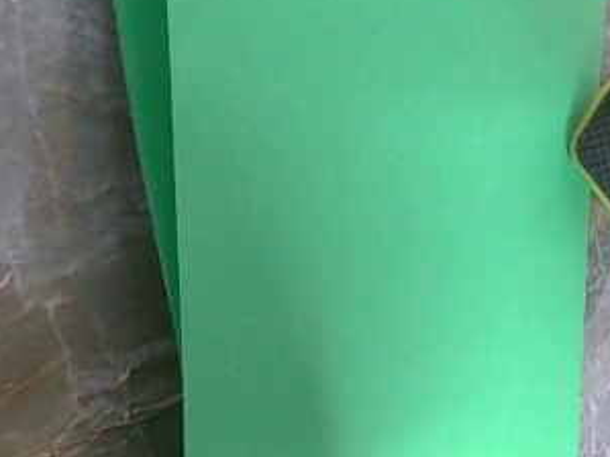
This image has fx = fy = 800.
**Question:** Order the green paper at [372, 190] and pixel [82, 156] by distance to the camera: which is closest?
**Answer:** pixel [82, 156]

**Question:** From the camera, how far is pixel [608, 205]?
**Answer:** about 5.4 inches

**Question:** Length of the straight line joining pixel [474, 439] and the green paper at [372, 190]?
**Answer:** about 2.0 inches

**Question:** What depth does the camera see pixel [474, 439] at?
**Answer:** about 5.2 inches

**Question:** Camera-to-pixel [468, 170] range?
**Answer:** about 4.7 inches

